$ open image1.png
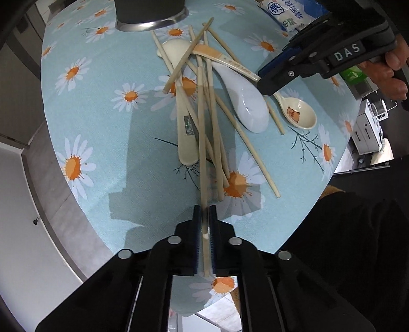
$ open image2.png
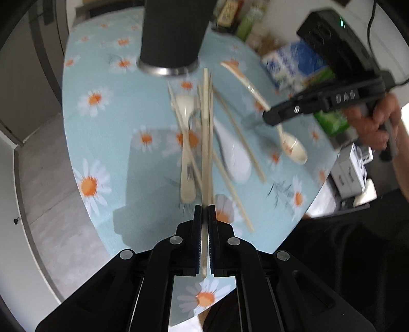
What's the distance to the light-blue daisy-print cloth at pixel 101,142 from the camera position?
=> It's 169 mm away.
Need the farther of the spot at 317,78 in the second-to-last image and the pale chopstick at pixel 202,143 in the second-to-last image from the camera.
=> The spot at 317,78 in the second-to-last image is the more distant one.
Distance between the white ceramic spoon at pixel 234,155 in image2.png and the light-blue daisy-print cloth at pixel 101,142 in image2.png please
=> Estimated: 167 mm.
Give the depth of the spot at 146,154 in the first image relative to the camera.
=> Its depth is about 130 mm.
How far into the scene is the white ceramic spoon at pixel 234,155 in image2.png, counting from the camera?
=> Depth: 191 mm.
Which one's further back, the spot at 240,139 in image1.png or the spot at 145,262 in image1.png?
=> The farther one is the spot at 240,139 in image1.png.
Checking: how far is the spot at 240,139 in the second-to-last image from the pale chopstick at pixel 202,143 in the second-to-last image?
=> 37 mm or so.
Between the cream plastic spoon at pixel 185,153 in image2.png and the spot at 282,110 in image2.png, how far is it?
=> I get 126 mm.
